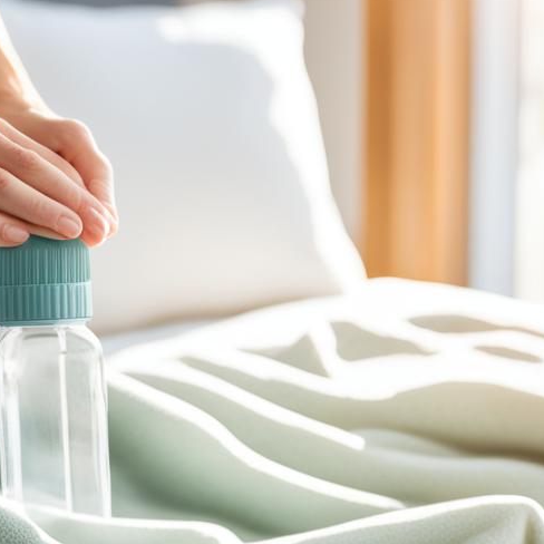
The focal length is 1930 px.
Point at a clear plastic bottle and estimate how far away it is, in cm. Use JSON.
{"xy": [49, 378], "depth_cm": 122.7}
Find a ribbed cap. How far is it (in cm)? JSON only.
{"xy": [41, 282], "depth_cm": 101.6}
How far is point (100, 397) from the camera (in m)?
1.20
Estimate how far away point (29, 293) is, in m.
1.02
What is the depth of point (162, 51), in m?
1.80
